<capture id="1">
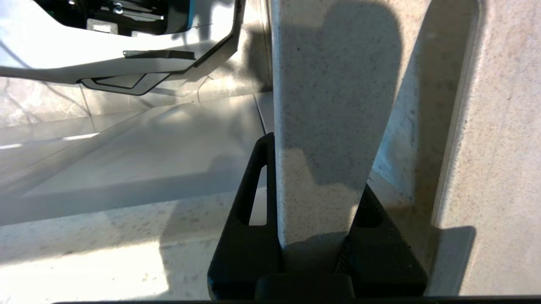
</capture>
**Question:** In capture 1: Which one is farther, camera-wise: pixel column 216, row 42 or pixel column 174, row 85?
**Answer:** Pixel column 174, row 85

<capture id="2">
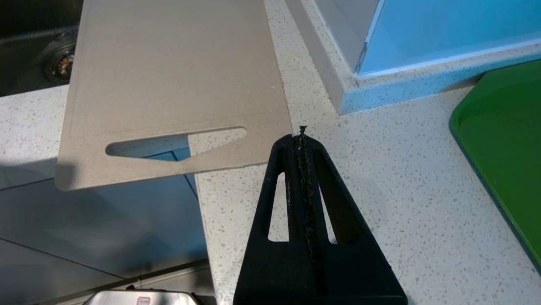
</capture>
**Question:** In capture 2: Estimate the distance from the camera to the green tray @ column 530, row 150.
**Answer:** About 33.1 cm

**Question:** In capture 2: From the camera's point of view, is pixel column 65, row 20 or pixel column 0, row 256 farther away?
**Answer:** Pixel column 65, row 20

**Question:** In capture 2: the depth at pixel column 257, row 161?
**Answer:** About 31.8 cm

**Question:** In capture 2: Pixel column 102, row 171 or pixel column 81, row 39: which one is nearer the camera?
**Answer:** Pixel column 102, row 171

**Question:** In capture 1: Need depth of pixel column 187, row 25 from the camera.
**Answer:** About 61.8 cm

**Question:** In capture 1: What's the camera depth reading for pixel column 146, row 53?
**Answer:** About 63.7 cm

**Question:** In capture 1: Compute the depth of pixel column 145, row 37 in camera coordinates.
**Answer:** About 62.0 cm

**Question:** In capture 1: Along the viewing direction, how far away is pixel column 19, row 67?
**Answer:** About 59.6 cm

